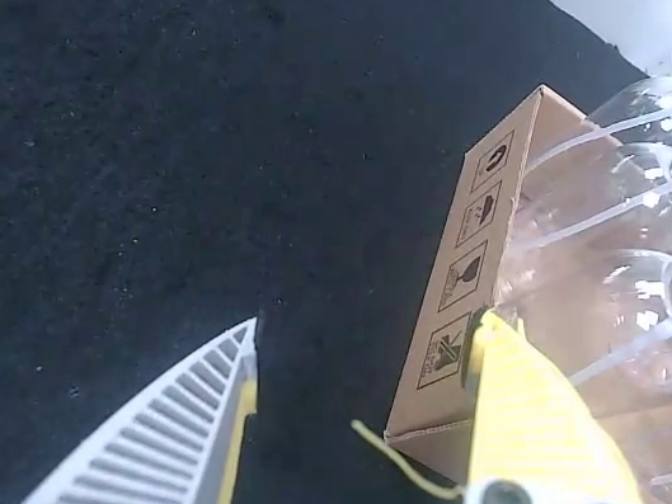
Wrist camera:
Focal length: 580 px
Q: does the point at (90,309) sit closer to the lens than the point at (158,159) does
(Y/N)
A: Y.
Q: Estimate depth: the box wall at (465,271). Answer in inches.
A: 8.3
Q: is the point at (23,333) more distant from the lens than the point at (184,67)
(Y/N)
A: N.
Q: How far does the point at (325,154) lie from the point of view of this shot (inches)?
A: 9.5
